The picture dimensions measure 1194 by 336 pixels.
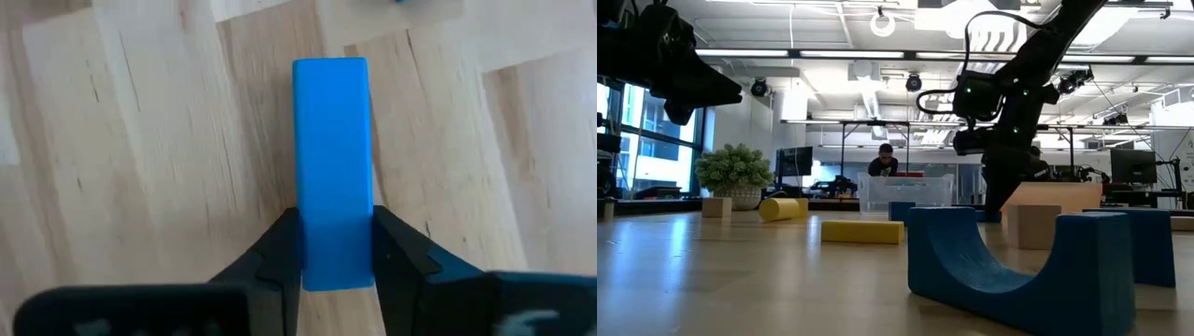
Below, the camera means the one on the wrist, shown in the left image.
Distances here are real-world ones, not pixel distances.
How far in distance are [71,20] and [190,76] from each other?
0.05 m

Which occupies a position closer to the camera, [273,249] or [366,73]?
[273,249]

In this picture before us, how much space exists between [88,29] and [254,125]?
0.243ft

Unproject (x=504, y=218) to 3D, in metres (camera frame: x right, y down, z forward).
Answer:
(0.073, 0.018, 0.111)

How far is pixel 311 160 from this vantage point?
95 mm

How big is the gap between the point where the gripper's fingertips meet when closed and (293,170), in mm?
23

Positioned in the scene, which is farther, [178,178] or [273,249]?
[178,178]

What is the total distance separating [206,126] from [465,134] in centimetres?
9.5

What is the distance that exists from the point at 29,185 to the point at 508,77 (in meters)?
0.19

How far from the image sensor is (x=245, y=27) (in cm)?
11.2

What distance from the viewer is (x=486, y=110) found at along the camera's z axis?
0.11 metres

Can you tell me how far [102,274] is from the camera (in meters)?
0.12

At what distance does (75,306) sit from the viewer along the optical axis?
36 mm

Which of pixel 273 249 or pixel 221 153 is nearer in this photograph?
pixel 273 249

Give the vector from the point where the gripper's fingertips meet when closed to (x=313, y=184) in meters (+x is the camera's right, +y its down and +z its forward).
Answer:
(-0.008, -0.014, -0.014)

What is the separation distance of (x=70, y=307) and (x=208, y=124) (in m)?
0.09

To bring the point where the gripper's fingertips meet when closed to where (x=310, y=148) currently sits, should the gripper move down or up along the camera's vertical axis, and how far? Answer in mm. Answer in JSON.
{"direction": "up", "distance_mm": 25}

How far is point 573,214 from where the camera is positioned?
10.9 cm

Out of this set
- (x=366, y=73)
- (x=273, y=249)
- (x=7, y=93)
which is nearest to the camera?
(x=273, y=249)

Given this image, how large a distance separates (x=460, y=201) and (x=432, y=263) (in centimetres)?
5.5

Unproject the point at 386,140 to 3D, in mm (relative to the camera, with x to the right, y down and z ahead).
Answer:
(30, -10, 111)

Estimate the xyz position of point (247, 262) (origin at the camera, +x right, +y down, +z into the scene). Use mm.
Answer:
(-13, 21, 67)

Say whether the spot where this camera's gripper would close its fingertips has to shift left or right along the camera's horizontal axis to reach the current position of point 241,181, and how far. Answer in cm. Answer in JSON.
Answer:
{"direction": "left", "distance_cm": 3.4}

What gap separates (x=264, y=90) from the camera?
0.11m

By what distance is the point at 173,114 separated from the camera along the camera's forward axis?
114 mm

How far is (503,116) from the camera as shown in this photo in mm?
109

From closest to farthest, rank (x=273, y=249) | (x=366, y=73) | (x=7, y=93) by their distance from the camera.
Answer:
(x=273, y=249)
(x=366, y=73)
(x=7, y=93)
